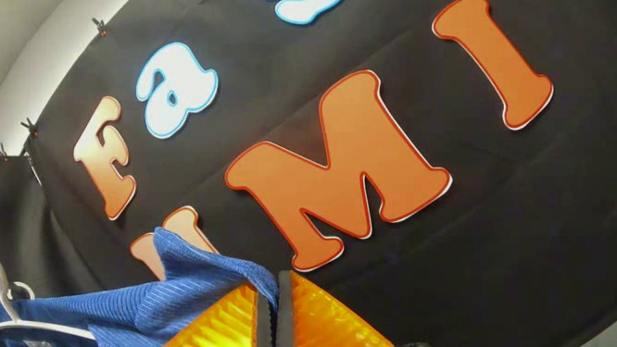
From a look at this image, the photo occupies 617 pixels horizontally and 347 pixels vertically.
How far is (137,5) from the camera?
63.0 centimetres

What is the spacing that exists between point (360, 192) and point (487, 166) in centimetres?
25.4

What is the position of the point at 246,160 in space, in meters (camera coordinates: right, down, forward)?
(-0.122, -0.029, 0.582)

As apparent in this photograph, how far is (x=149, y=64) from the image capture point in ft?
2.060

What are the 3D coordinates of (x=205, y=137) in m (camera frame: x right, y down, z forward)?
(-0.219, -0.086, 0.600)

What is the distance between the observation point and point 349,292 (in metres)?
0.584

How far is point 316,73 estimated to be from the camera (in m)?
0.531

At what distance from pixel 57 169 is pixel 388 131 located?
100.1 cm

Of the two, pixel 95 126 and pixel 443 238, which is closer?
pixel 443 238

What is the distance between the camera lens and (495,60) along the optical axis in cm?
45.3

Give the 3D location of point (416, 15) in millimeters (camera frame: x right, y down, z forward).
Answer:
(222, -336, 472)

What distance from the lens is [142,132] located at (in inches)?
25.32

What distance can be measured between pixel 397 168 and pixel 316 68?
0.261 metres

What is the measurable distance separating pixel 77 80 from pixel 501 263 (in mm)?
1295

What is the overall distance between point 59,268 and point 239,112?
0.819 metres

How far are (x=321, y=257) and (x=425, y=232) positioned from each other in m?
0.212

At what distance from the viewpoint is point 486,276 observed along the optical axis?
52.5cm

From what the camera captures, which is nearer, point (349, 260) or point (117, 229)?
point (349, 260)

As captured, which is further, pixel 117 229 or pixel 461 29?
pixel 117 229

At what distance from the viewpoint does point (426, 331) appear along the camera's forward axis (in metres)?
0.577

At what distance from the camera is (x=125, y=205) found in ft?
2.208
